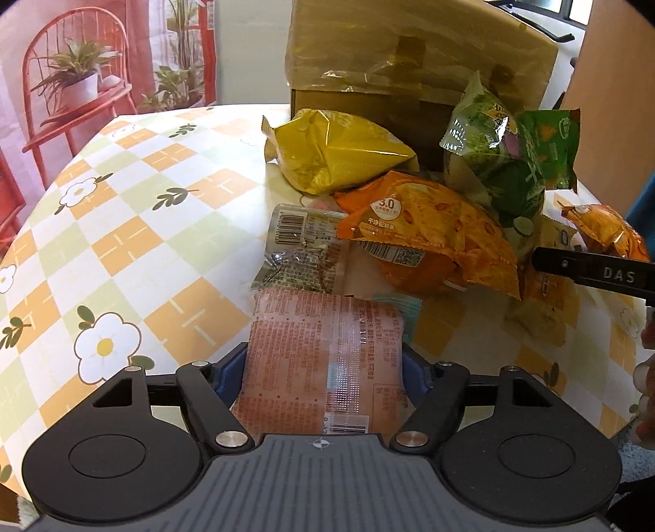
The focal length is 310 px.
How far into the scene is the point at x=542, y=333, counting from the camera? The point at x=542, y=333 sits about 19.1 cm away.
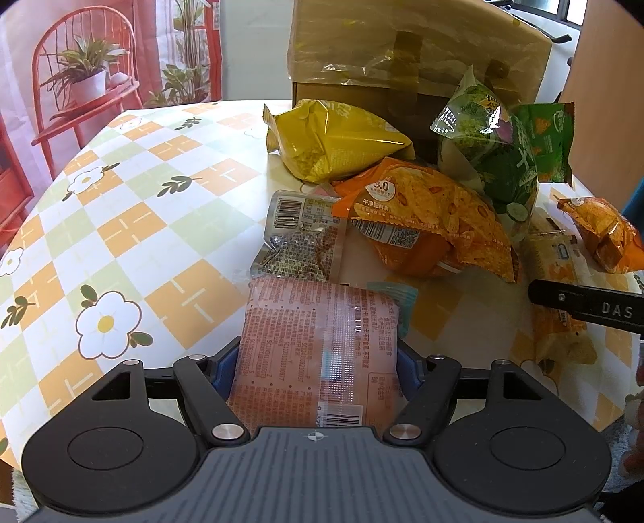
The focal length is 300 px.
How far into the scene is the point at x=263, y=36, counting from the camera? The point at x=263, y=36 sits about 116.0 cm away.
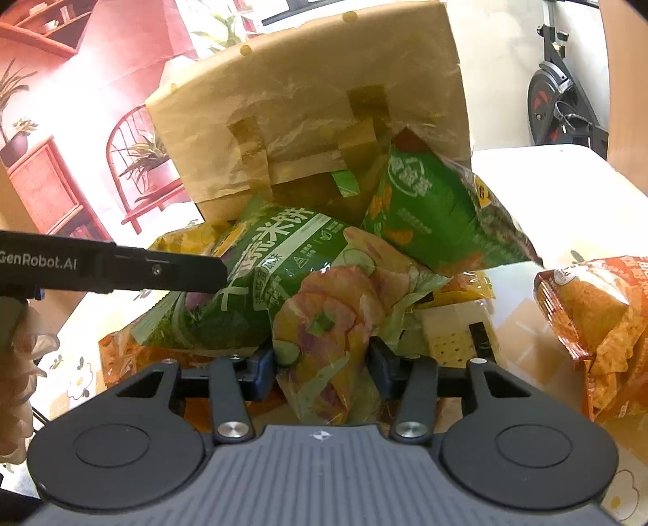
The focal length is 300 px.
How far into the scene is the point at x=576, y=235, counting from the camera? The point at x=576, y=235 sits about 21.2 cm away.
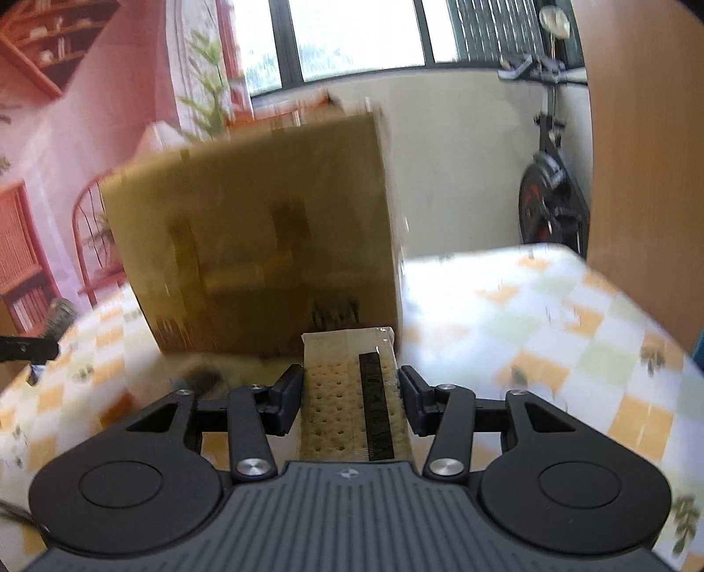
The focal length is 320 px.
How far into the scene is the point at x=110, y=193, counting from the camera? The point at x=110, y=193 sits about 25.8 cm away.
